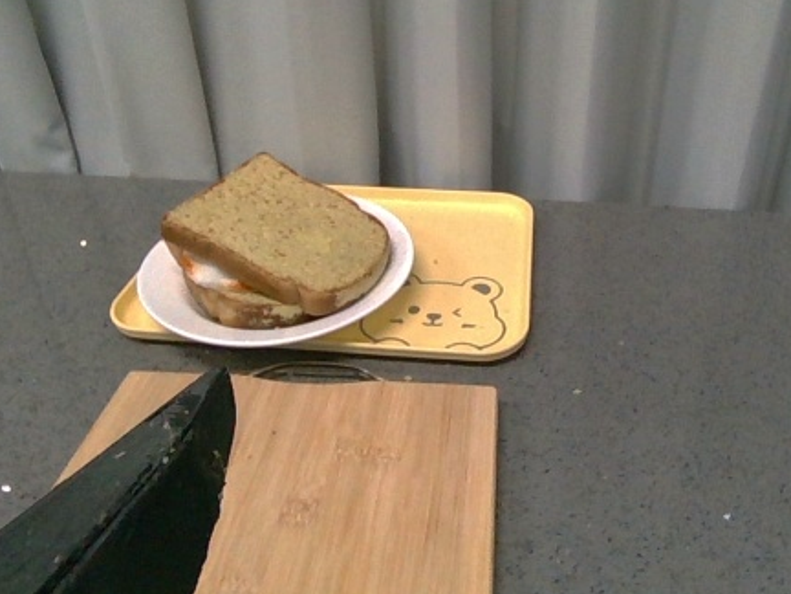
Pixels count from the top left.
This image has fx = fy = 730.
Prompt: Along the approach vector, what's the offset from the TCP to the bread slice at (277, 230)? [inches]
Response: roughly 15 in

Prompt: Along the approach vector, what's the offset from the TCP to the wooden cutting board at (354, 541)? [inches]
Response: roughly 6 in

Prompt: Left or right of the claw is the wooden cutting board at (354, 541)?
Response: left

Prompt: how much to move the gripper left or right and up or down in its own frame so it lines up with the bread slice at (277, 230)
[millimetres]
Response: 139 mm to the left, then 197 mm down

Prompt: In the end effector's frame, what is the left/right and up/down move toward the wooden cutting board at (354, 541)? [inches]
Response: 2 in to the left, then 10 in down

